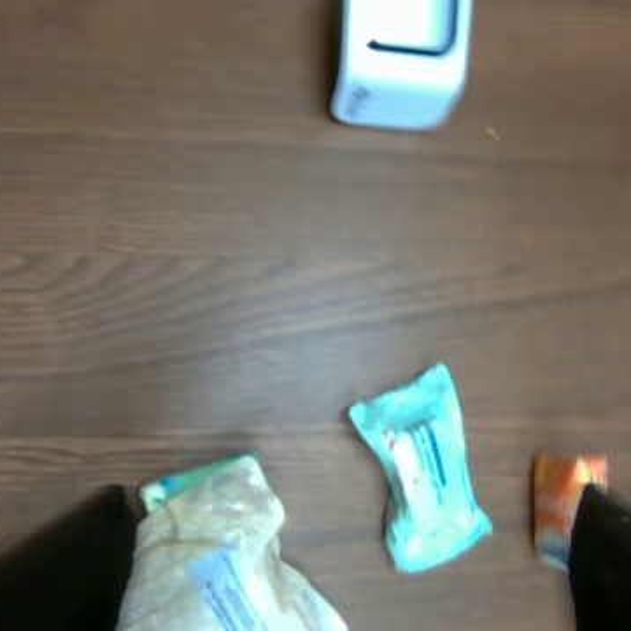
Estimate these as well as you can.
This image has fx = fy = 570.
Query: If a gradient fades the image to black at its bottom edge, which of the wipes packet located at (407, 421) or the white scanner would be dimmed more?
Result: The wipes packet
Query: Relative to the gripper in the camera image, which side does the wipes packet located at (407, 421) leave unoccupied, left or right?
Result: Left
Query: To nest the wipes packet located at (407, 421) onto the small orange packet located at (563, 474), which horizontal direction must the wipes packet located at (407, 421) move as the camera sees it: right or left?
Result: Right
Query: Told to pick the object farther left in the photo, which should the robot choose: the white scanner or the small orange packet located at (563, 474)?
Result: The white scanner
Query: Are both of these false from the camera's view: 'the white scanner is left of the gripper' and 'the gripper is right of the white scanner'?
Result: Yes
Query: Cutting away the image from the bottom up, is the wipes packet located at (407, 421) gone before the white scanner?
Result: Yes
